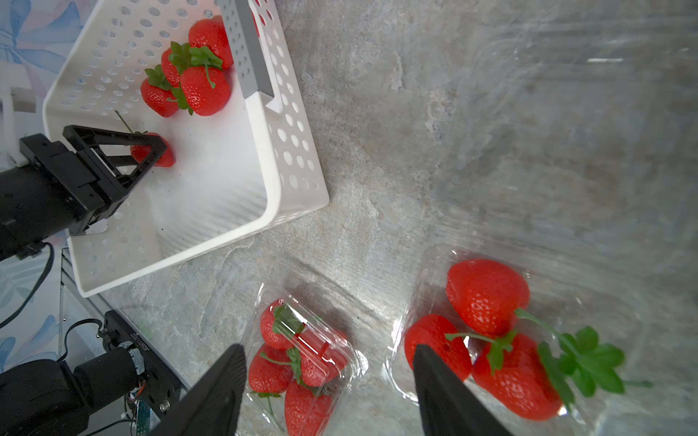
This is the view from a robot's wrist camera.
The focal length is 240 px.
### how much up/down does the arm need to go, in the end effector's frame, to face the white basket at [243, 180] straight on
Up 0.8 centimetres.

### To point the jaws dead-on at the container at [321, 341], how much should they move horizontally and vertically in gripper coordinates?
Left 1.0 centimetres; down 6.9 centimetres.

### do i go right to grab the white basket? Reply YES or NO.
NO.

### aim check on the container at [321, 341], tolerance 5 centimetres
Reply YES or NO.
NO.

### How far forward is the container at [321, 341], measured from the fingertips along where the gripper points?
Approximately 6.2 centimetres.

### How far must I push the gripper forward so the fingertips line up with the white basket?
Approximately 17.8 centimetres.

